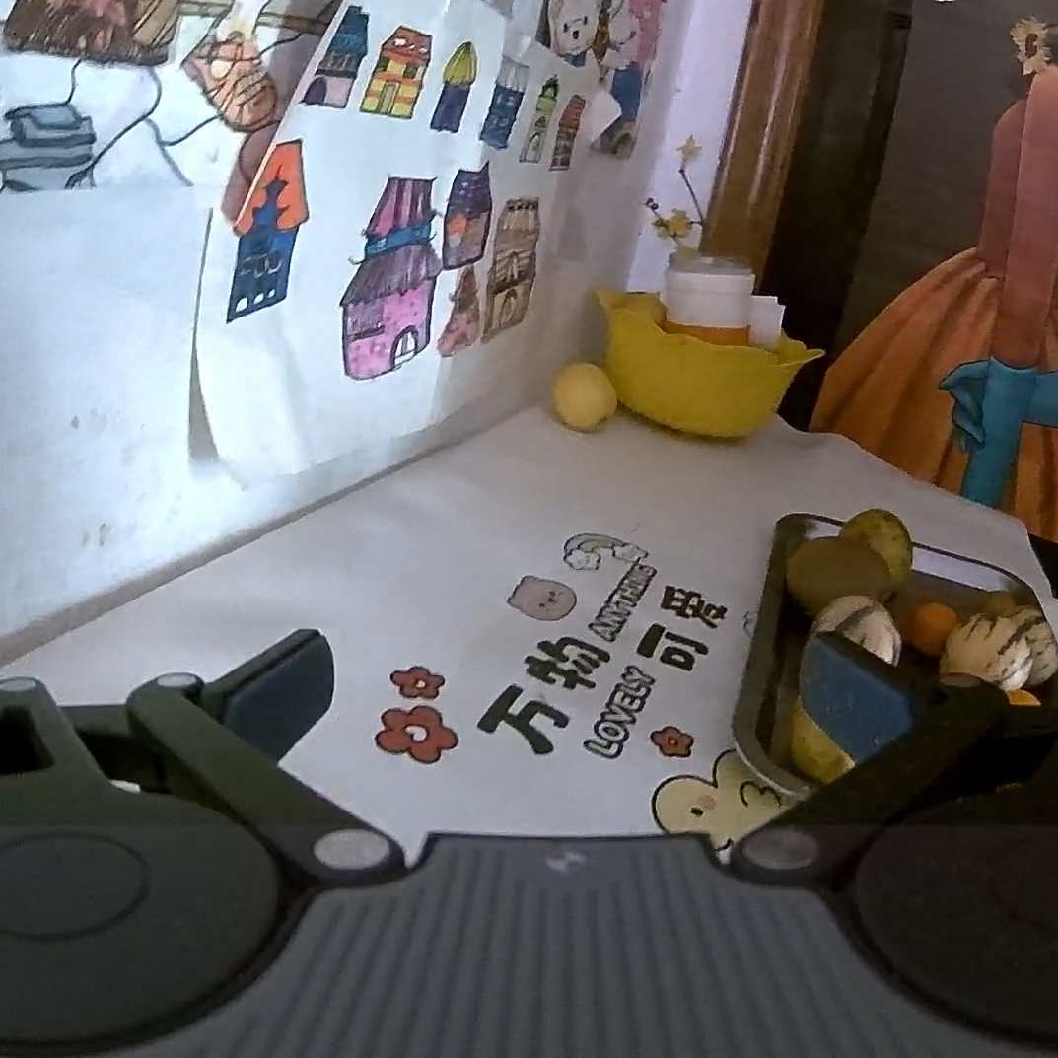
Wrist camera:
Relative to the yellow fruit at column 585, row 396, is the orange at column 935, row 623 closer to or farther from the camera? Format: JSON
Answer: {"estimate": "closer"}
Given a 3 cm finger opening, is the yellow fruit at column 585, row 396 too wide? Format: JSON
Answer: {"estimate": true}
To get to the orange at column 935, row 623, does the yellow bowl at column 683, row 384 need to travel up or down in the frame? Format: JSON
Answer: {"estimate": "down"}
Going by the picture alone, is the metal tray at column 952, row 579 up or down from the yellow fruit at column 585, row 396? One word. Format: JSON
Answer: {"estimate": "down"}
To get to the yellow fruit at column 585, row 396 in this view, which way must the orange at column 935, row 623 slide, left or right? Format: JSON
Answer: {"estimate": "left"}
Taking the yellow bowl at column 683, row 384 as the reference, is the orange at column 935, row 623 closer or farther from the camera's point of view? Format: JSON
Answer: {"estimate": "closer"}
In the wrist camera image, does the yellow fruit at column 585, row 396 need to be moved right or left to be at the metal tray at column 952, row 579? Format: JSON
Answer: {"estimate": "right"}
